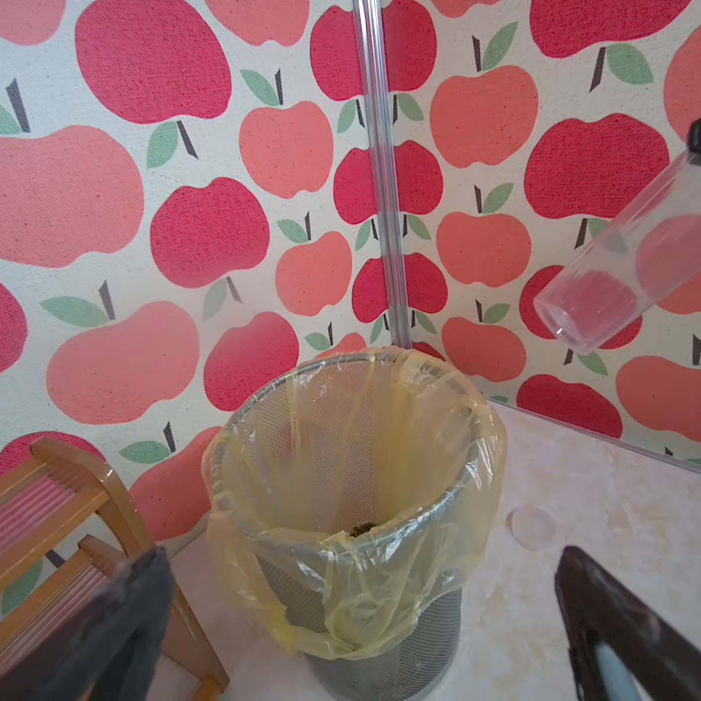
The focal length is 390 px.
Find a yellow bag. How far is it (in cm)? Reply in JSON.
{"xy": [370, 439], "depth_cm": 47.6}
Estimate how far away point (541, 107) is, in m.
0.577
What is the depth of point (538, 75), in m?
0.563
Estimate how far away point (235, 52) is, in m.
0.559
